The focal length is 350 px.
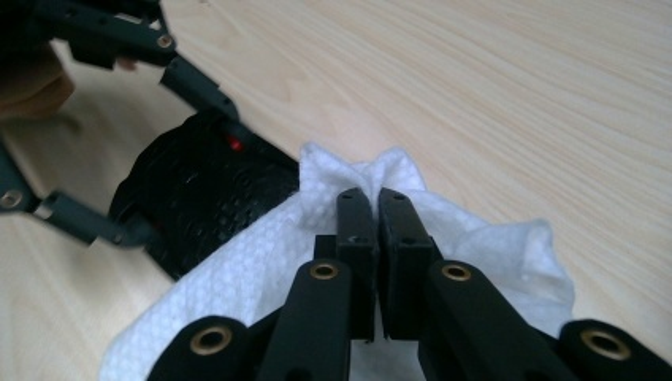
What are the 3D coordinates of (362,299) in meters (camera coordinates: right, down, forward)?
(0.006, 0.023, 0.071)

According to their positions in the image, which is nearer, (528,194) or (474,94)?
(528,194)

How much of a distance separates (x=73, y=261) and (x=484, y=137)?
0.721 feet

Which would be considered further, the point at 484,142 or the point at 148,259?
the point at 484,142

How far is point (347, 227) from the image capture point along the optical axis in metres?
0.076

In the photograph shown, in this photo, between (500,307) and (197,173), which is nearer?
(500,307)

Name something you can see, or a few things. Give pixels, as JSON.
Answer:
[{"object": "white wet wipe", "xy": [442, 230]}]

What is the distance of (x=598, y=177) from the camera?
0.585 ft

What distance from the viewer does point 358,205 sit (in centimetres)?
8.5

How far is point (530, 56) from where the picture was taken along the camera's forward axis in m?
0.235

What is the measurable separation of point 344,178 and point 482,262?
0.048 m

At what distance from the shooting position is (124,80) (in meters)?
0.234

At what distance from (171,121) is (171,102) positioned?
0.018 meters

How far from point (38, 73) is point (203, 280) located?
14.3cm

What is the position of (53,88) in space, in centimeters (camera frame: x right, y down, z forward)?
(-14.5, -5.2, 17.6)

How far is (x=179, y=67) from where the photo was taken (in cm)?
16.0

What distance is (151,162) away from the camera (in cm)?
15.3

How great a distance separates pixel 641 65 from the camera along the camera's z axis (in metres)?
0.226
